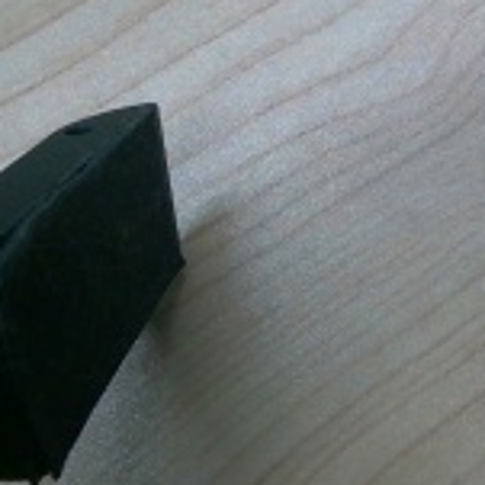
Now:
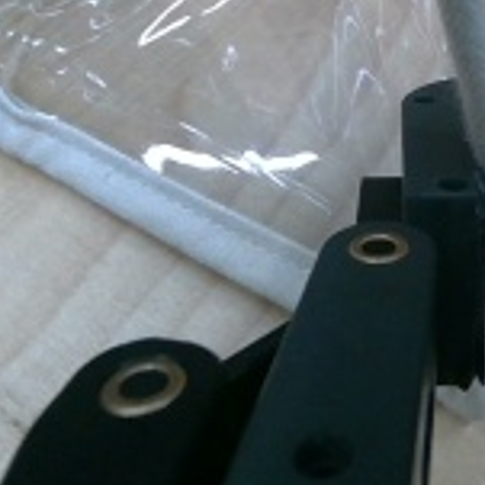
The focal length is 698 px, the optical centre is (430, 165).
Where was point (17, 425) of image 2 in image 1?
out of view
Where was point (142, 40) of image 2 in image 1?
out of view
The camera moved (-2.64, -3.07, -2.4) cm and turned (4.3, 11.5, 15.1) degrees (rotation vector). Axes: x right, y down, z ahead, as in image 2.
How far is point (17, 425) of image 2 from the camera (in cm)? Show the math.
Match in image 1: out of view, so can't triangulate
Depth ≈ 11.8 cm
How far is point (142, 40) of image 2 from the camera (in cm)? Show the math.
Match in image 1: out of view, so can't triangulate
Depth ≈ 15.7 cm
